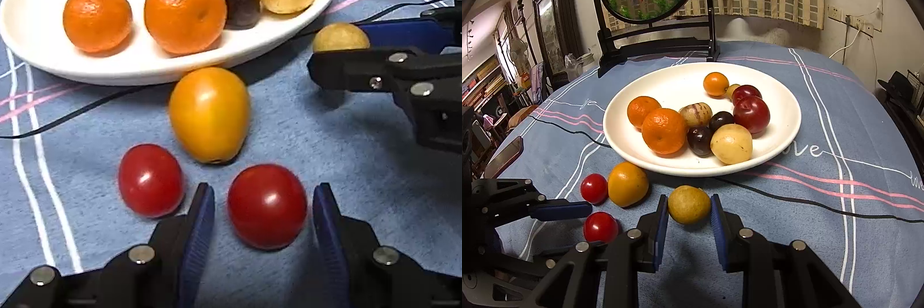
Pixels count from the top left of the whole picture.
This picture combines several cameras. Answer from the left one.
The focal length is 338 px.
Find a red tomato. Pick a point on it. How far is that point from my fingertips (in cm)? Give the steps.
Where the fingertips would meet: at (261, 193), depth ≈ 13.1 cm
Red tomato: at (267, 207), depth ≈ 11.5 cm
Ahead = object depth − fingertip depth = 11.5 − 13.1 = -1.6 cm
Right of the fingertips ≈ 0.2 cm
Down from the fingertips ≈ 0.1 cm
Straight-line distance = √(ahead² + right² + down²) = √((-1.6)² + 0.2² + 0.1²) = 1.6 cm
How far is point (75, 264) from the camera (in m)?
0.118
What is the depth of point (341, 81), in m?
0.143
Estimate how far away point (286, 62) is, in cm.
19.4
